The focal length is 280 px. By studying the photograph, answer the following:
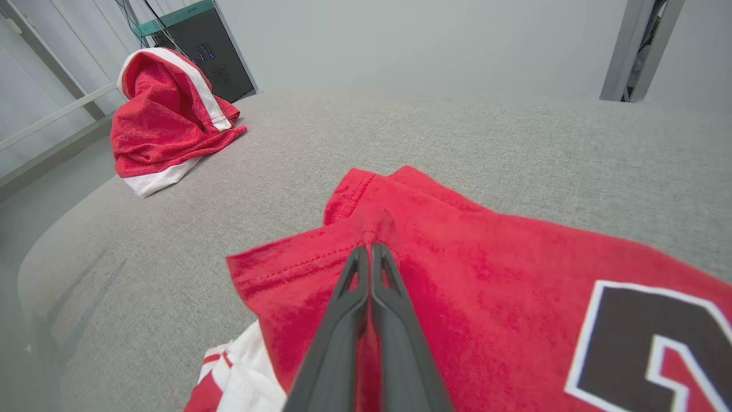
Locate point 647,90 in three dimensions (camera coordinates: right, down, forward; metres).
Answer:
(0.463, -0.226, 0.438)

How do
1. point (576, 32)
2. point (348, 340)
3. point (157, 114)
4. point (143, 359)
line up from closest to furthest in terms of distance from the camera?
point (348, 340) < point (143, 359) < point (157, 114) < point (576, 32)

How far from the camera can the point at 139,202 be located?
0.319 meters

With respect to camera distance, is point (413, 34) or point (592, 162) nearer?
point (592, 162)

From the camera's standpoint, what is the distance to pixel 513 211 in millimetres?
175

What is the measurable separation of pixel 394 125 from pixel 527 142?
0.423 ft

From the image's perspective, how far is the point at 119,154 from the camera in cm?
31.1

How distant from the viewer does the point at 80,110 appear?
75.04 inches

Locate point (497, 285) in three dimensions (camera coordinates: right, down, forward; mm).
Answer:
(55, 24, 117)

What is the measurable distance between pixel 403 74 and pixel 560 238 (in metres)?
0.637

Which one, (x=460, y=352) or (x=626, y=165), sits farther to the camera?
(x=626, y=165)

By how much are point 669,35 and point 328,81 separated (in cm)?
69.0

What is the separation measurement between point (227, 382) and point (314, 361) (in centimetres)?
9.2

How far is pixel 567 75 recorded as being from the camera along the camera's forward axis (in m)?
0.481

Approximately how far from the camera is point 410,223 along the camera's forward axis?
155 millimetres

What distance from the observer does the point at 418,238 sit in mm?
145

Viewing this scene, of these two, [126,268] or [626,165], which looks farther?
[126,268]

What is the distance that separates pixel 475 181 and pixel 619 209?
0.084 m

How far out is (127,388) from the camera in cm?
17.2

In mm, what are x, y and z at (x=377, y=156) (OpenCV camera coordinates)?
(10, -65, 255)

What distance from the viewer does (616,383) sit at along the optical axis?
80 millimetres

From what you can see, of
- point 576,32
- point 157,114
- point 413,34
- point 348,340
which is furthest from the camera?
point 413,34

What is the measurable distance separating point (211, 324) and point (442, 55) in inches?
24.72
